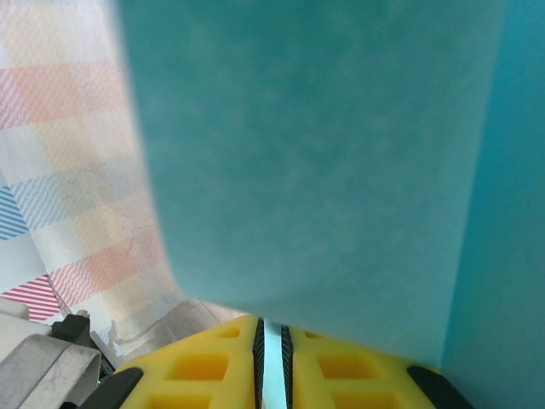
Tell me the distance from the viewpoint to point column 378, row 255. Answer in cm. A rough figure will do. It's 6 cm away.
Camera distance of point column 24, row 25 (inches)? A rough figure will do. Roughly 6 in.
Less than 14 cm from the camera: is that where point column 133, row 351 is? No
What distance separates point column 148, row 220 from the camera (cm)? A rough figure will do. Point column 148, row 220 sits about 14 cm away.
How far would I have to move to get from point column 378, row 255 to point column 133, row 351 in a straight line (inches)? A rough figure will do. Around 11 in, point to point.
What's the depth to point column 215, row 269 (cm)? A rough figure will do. About 8 cm.
